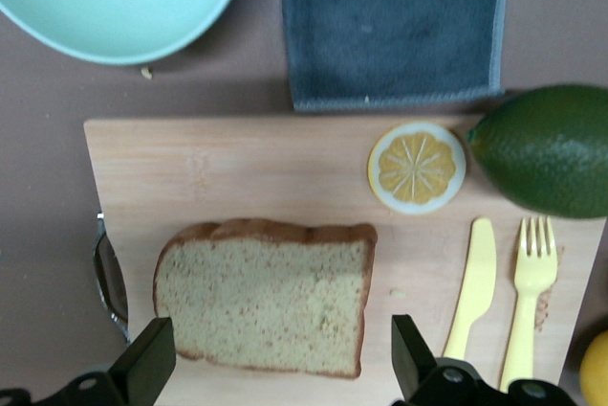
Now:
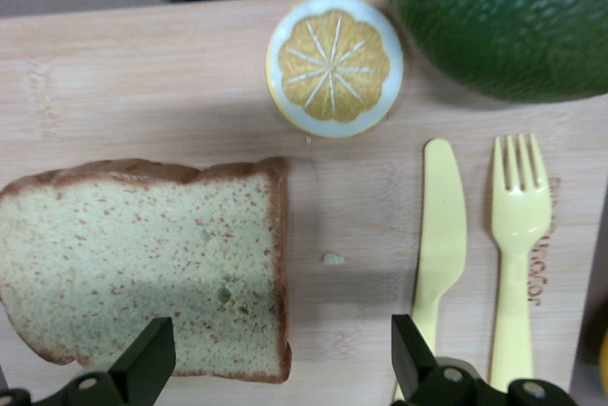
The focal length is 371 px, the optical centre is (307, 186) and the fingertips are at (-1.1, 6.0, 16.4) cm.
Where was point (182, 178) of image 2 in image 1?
[304, 240]
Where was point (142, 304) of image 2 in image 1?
[261, 322]
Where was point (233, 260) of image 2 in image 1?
[333, 296]
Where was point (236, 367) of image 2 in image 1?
[323, 367]
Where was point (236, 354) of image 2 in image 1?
[324, 358]
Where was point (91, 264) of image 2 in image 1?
[228, 294]
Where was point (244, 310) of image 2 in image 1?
[335, 328]
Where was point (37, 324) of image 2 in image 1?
[180, 332]
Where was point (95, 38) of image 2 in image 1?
[245, 136]
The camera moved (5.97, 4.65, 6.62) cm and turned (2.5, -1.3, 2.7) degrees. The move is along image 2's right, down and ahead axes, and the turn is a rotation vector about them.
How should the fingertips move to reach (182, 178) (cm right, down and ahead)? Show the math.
Match in image 1: (304, 240)
Lens distortion: small
With the camera's turn undone = (304, 240) rotated by (-2.5, 1.3, -2.7) degrees = (315, 257)
Parallax in x = 315 - 182 = 133 px
Pixels from centre = 315 - 307 = 8 px
Depth = (focal length * move right - pixels from centre * move ahead) / parallax = (371 * 5.97 - 8 * 6.62) / 133 = (2214.87 - 52.96) / 133 = 2161.91 / 133 = 16.3 cm
Right of the camera = (x - centre x) * depth / focal length = (182 - 307) * 16.3 / 371 = -5.5 cm
Down from the camera = (y - centre y) * depth / focal length = (178 - 186) * 16.3 / 371 = -0.4 cm
Offset = (right, down, depth) - fingertips = (-5.5, -0.4, 16.3) - (-1.1, 6.0, 16.4) = (-4.4, -6.4, -0.1) cm
Would the fingertips close on that exact spot? no
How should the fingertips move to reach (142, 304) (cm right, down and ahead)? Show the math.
Match in image 1: (261, 322)
Lens distortion: small
With the camera's turn undone = (261, 322) rotated by (-2.5, 1.3, -2.7) degrees = (276, 342)
Parallax in x = 276 - 142 = 134 px
Pixels from centre = 276 - 307 = -31 px
Depth = (focal length * move right - pixels from centre * move ahead) / parallax = (371 * 5.97 - (-31) * 6.62) / 134 = (2214.87 - (-205.22)) / 134 = 2420.09 / 134 = 18.1 cm
Right of the camera = (x - centre x) * depth / focal length = (142 - 307) * 18.1 / 371 = -8.0 cm
Down from the camera = (y - centre y) * depth / focal length = (304 - 186) * 18.1 / 371 = 5.8 cm
Offset = (right, down, depth) - fingertips = (-8.0, 5.8, 18.1) - (-1.1, 6.0, 16.4) = (-6.9, -0.2, 1.7) cm
Would the fingertips close on that exact spot? no
